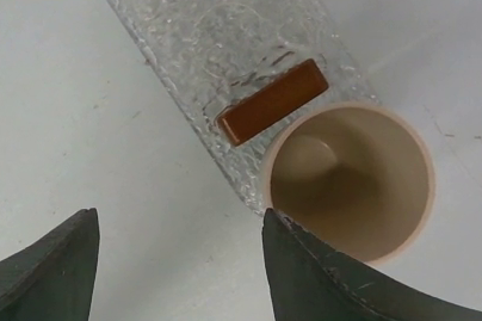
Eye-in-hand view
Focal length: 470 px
Question: How wide should I open the fingers to get around the brown block located at (247, 118)?
Answer: ~19 millimeters.

Question: How long is the brown block located at (247, 118) in actual size?
Answer: ~58 millimeters.

Question: Work out which of the brown block located at (247, 118) and the tan paper cup is closer to the camera.
Answer: The brown block.

